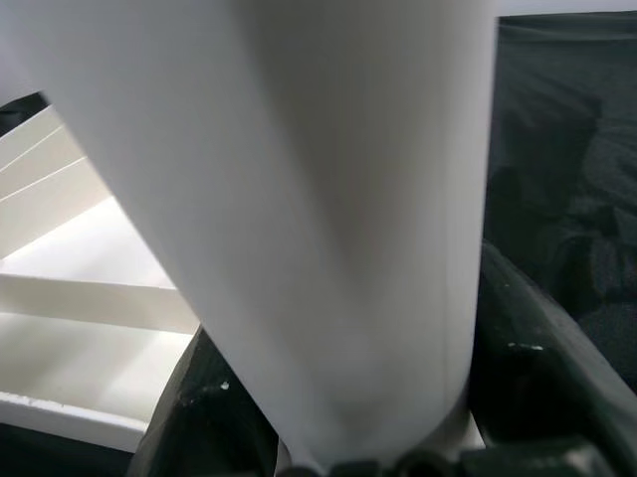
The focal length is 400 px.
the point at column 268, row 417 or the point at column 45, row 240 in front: The point at column 268, row 417.
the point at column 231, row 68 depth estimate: 4.2 centimeters.
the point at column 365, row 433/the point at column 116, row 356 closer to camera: The point at column 365, row 433.
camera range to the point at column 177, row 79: 4.3 centimeters.
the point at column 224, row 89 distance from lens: 4.3 centimeters.
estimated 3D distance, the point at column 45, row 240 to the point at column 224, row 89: 33.4 centimeters.
